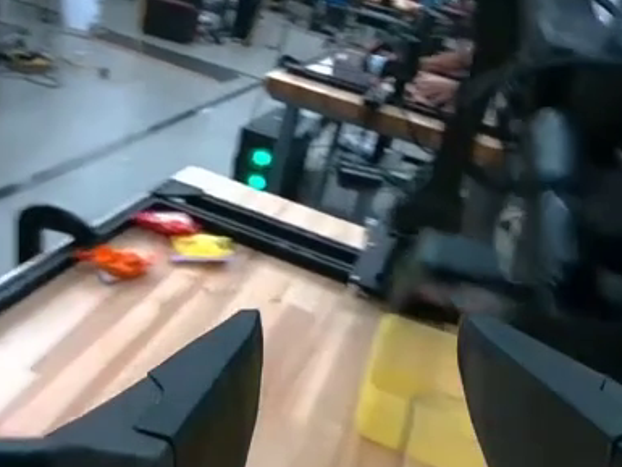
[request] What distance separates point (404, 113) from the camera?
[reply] 1.7 m or so.
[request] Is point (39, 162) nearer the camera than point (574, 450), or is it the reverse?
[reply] That's point (574, 450).
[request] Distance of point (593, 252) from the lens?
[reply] I'd estimate 0.2 m.
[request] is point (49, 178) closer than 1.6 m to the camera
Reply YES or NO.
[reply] NO
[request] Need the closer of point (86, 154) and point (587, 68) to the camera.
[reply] Point (587, 68), I think.
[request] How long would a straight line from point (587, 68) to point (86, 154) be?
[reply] Straight line: 3.1 m.
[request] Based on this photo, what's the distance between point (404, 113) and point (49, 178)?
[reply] About 1.9 m, straight-line.
